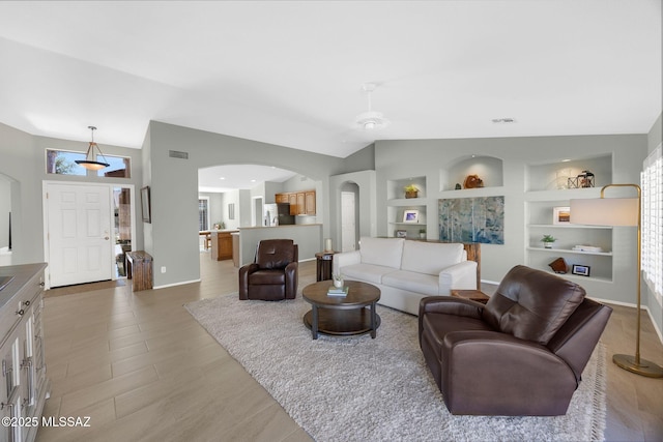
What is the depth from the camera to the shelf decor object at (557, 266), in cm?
451.2
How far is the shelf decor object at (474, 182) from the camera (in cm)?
541.4
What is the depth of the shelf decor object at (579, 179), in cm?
439.1
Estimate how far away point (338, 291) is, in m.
3.01
